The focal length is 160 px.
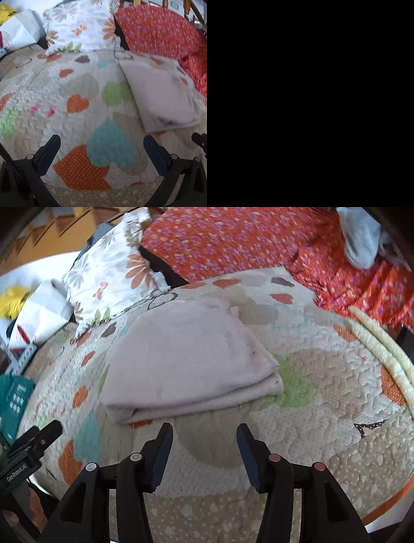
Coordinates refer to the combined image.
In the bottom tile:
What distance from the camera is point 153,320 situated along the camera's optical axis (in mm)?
246

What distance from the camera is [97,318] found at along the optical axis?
0.464 m

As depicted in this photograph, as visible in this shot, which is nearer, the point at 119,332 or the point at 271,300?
the point at 271,300

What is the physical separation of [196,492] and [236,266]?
2.139 ft

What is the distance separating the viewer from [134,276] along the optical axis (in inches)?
15.88

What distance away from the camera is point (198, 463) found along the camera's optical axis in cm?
14.1

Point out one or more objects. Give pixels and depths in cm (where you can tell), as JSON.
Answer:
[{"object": "pale pink cloth", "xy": [185, 366], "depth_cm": 17.5}, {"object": "cream cord", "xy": [383, 354]}, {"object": "heart-patterned quilt", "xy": [323, 413], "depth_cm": 13.6}, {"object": "grey cloth", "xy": [360, 238]}]

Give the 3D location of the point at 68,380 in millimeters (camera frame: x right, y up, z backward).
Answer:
(-390, 14, -330)

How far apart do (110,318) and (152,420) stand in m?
0.488

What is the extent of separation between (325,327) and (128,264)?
0.591m

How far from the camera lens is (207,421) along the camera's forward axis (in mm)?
167

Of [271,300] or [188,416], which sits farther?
[271,300]

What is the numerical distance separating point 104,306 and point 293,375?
0.609 m

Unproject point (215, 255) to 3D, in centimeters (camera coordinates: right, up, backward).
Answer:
(3.9, 46.4, -43.2)

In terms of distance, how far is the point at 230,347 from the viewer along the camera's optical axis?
177mm

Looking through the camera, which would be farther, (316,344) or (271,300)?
(271,300)

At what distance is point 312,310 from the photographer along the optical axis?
0.847 ft

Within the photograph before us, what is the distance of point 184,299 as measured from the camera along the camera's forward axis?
386 mm
